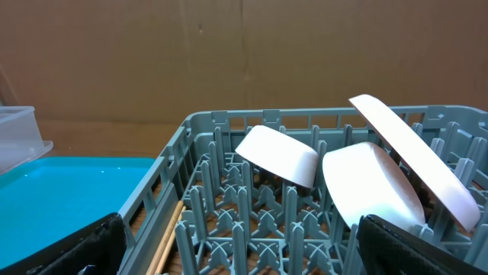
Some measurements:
the white bowl at (268, 148) along-axis distance ahead of gripper	20.3 cm.
the white bowl at (268, 148) lateral displacement from the jaws	3.2 cm right.
